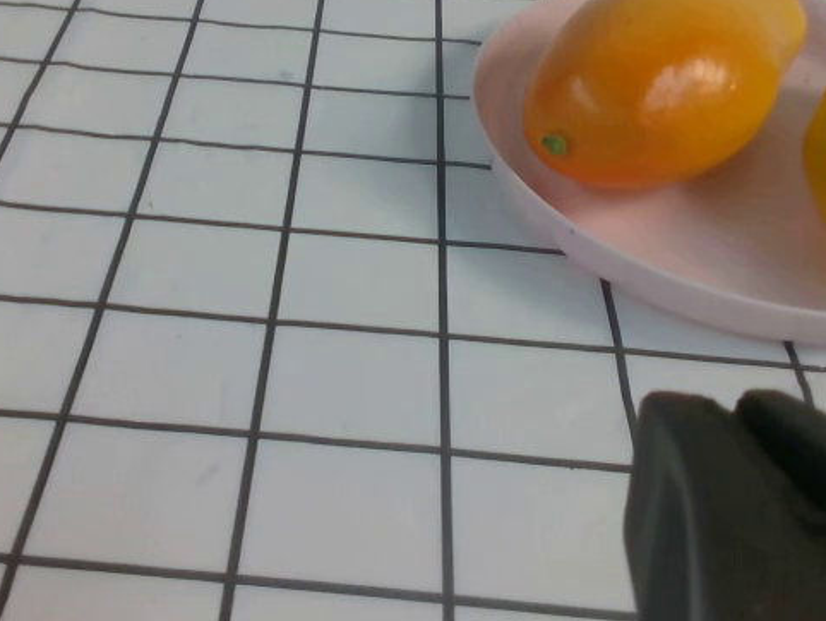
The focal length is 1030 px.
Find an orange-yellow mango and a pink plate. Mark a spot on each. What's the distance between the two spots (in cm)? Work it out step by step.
Orange-yellow mango: pixel (667, 74), depth: about 29.4 cm
Pink plate: pixel (676, 278), depth: about 27.8 cm
Difference in the image plane: about 5.7 cm
Depth difference = 29.4 - 27.8 = 1.6 cm
Distance = sqrt(difference in the image plane^2 + depth difference^2) = sqrt(5.7^2 + 1.6^2) = 5.9 cm
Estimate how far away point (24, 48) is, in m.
0.391
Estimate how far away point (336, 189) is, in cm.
33.5
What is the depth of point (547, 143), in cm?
30.5
